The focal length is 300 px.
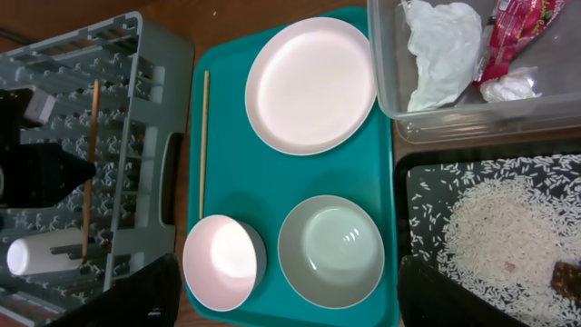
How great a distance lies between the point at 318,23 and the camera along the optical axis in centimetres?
39.4

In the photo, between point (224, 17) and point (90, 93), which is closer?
point (224, 17)

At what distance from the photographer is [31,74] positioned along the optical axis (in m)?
0.672

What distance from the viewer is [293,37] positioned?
412 mm

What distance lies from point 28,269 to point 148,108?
0.318 m

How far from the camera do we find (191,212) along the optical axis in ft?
1.498

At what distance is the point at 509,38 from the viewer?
28.5cm

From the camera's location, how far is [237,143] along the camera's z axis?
0.447 m

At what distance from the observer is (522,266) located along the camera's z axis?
0.279 meters

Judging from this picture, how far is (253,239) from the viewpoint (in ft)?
1.225

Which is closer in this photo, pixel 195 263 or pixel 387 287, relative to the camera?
pixel 387 287

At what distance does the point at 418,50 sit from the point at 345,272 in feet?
0.867

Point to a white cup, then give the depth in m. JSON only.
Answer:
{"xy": [26, 257], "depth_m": 0.456}

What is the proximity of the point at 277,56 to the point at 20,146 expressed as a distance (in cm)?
31.6

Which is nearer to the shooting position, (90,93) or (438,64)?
(438,64)

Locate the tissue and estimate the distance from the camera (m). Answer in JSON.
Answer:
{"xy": [443, 50], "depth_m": 0.304}

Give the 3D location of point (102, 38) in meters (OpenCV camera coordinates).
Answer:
(-0.325, -0.216, 0.511)

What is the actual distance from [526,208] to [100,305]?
35.1 centimetres

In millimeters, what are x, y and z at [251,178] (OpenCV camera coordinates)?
(-52, 23, 428)
